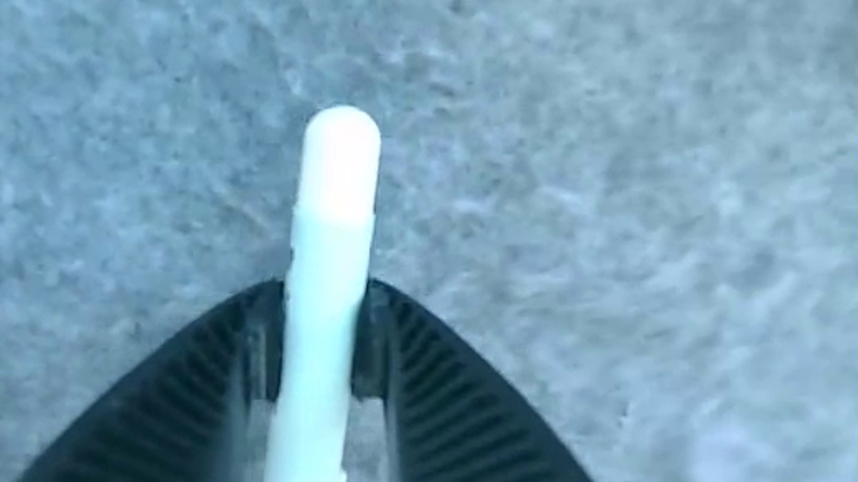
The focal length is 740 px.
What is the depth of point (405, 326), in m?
0.116
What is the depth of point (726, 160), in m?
0.132
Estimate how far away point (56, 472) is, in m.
0.083
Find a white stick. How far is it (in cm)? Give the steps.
Location: (334, 218)
Opposite edges: (285, 330), (354, 338)
Span in the image = √((354 - 285)² + (338 - 330)²) = 69 px
True span ≈ 1.2 cm
Distance = focal length · true span / span in the image = 740 · 1.2 / 69 = 12.9 cm
